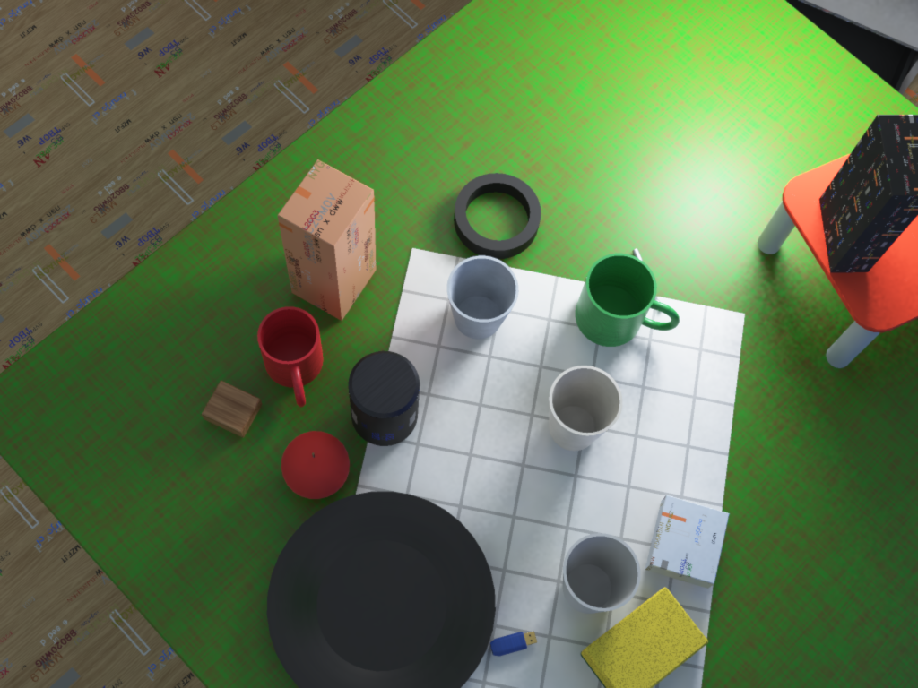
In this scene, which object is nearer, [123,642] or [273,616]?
[273,616]

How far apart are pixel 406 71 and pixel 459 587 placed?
64.8cm

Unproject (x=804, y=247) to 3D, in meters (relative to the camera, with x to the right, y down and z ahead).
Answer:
(0.415, -0.116, 1.476)

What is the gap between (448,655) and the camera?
1.271 meters

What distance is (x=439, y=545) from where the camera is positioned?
4.303ft

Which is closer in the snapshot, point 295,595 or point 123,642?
point 295,595

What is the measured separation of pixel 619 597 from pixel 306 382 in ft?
1.363

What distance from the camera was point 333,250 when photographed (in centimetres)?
123.5

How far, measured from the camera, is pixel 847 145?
60.24 inches

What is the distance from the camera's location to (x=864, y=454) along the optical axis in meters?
1.386

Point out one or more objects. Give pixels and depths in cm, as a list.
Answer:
- cup [600,573]: 131.6 cm
- box [329,238]: 122.9 cm

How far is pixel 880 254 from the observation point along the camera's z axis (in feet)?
4.197

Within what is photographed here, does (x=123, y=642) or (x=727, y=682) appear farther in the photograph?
(x=123, y=642)

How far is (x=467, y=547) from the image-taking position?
130.6cm

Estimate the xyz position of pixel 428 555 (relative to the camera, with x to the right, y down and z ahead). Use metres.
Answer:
(-0.033, 0.227, 1.312)

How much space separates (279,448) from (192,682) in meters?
0.743

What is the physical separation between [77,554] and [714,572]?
1.130 meters

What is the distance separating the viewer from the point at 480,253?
144.3cm
